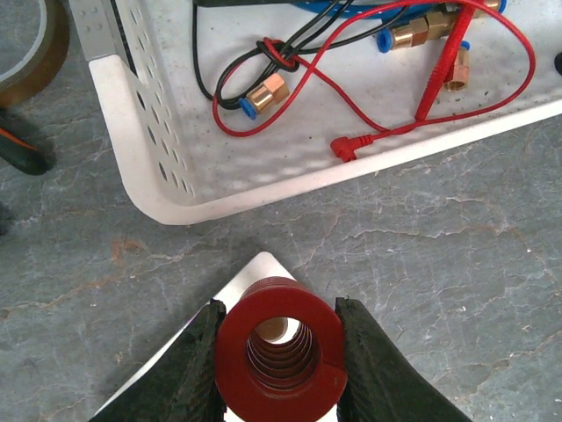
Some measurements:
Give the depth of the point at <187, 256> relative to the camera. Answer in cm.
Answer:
19.8 centimeters
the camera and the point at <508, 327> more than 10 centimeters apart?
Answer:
yes
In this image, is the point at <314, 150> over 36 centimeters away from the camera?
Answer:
no
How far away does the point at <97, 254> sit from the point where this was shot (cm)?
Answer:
19.4 centimeters
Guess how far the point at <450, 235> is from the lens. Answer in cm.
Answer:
21.1 centimeters
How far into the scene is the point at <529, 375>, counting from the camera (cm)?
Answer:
20.4 centimeters
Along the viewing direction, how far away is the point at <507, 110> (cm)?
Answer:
22.3 centimeters
